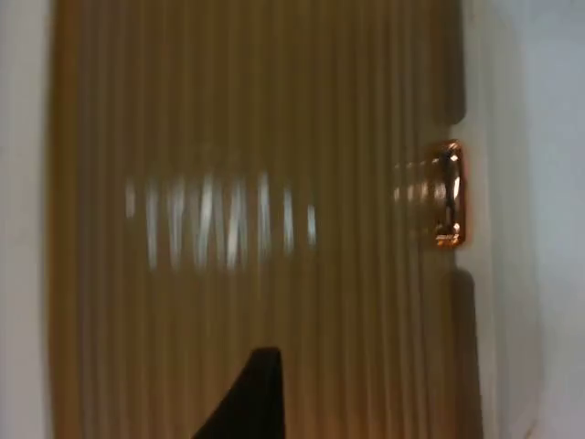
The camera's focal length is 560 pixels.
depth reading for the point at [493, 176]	31.8 centimeters
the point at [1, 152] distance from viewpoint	36.0 centimeters
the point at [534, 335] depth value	34.3 centimeters
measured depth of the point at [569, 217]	33.7 centimeters
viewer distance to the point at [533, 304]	34.5 centimeters
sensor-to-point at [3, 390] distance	30.1 centimeters
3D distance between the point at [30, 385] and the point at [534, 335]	29.5 centimeters
